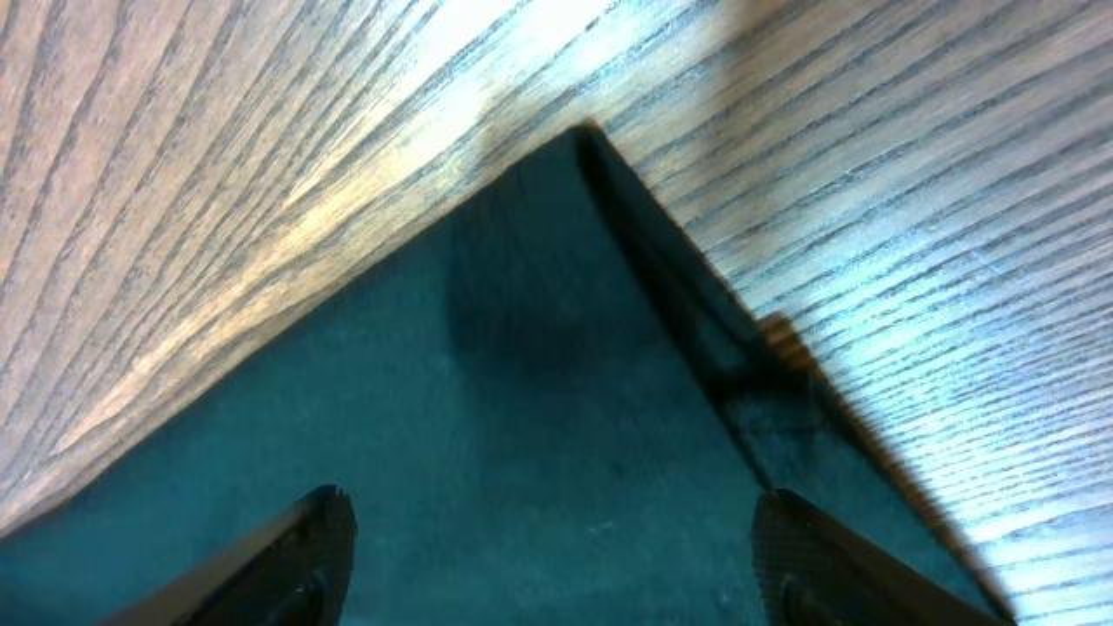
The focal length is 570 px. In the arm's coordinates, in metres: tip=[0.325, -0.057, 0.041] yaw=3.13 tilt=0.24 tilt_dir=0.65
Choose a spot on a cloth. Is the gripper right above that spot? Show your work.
Cloth: at (524, 400)
Where the gripper would land: (590, 350)
Error right in the image: about -0.017 m
Error up in the image: about -0.018 m
Image right, in the arm's axes = (cos(yaw), sin(yaw)) = (cos(3.13), sin(3.13)) = (-1.000, 0.012)
Image up, in the arm's axes = (-sin(yaw), cos(yaw)) = (-0.012, -1.000)
Move = error right * image right + error up * image up = -0.017 * (-1.000, 0.012) + (-0.018) * (-0.012, -1.000) = (0.017, 0.018) m
Goal = tip + move = (0.325, -0.057) + (0.017, 0.018) = (0.342, -0.039) m
Distance to move = sqrt(0.017^2 + 0.018^2) = 0.025 m
Lined up (within 0.02 m)? 0.025 >= 0.02, so no
